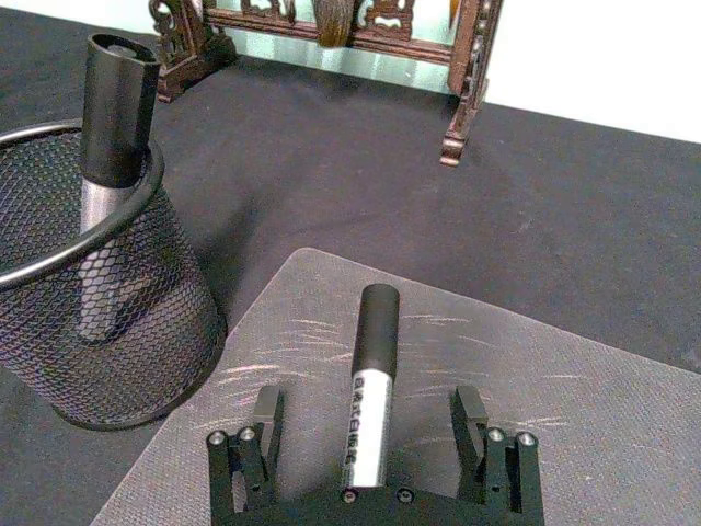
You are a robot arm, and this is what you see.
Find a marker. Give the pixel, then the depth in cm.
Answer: (375, 330), 19.0 cm
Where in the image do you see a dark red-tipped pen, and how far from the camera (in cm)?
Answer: This image doesn't seem to have a dark red-tipped pen in it.
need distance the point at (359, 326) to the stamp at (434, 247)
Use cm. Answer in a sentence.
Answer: I don't see the stamp anywhere in the frame.
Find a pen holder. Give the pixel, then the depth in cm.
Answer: (144, 330), 15.4 cm
